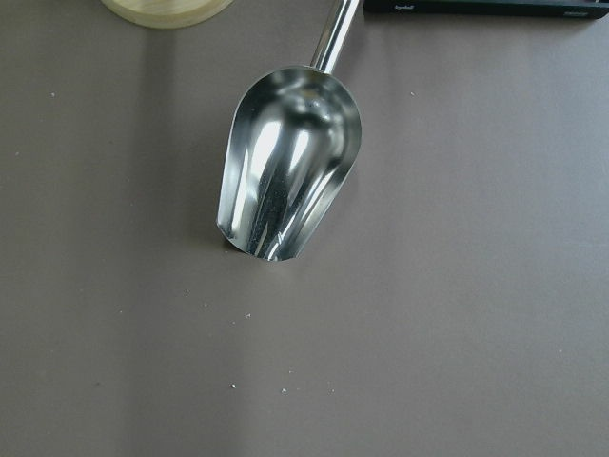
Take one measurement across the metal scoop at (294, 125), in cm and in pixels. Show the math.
True size ≈ 9.6 cm
Opposite edges: (234, 114), (361, 139)
Apparent size = √((361 − 234)² + (139 − 114)²) = 129 px
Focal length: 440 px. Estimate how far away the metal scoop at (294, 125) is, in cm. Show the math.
Depth = focal length × true size / apparent size = 440 × 9.6 / 129 = 32.7 cm
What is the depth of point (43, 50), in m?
0.373
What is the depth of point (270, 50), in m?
0.375
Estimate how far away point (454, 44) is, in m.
0.376
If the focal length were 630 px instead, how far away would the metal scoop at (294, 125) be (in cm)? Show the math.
Depth = focal length × true size / apparent size = 630 × 9.6 / 129 = 46.9 cm
